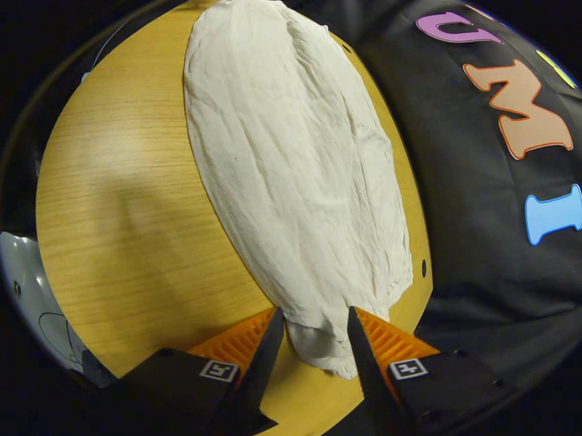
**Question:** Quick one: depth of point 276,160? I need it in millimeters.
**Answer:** ~158mm.

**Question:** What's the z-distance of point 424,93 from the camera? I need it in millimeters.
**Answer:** ~460mm.

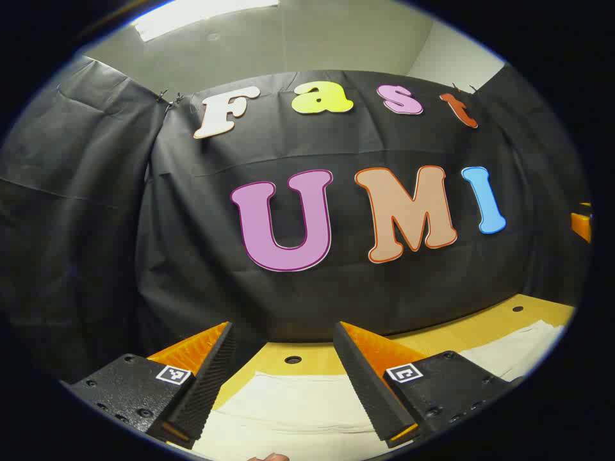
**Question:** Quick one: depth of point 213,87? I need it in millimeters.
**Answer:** ~744mm.

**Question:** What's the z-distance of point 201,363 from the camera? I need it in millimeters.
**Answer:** ~72mm.

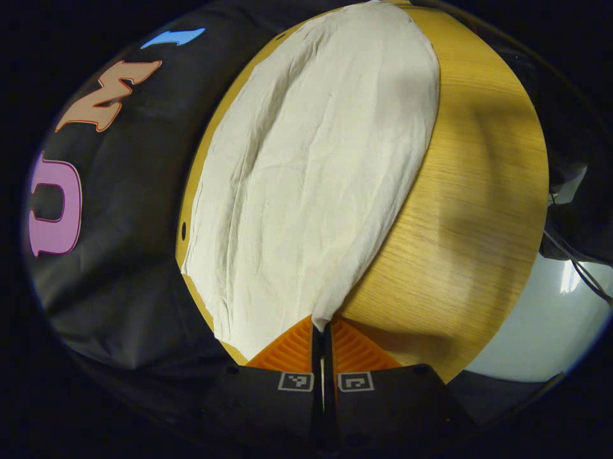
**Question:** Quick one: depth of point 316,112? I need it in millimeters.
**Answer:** ~164mm.

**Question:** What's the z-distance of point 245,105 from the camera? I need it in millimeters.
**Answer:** ~297mm.

